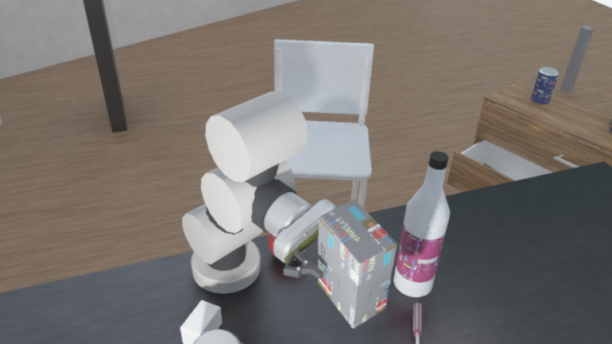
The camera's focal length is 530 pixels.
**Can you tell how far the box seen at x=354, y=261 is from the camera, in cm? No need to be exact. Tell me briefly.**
Close to 66 cm.

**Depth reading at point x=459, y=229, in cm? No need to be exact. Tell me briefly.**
Approximately 117 cm.

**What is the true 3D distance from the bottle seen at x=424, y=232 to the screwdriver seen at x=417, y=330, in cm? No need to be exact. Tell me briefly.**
They're about 18 cm apart.

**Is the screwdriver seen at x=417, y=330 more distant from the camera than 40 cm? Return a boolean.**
True

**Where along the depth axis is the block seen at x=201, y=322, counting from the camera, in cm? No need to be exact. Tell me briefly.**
Maybe 90 cm.

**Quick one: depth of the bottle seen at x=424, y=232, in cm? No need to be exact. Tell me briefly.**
Roughly 92 cm from the viewpoint.

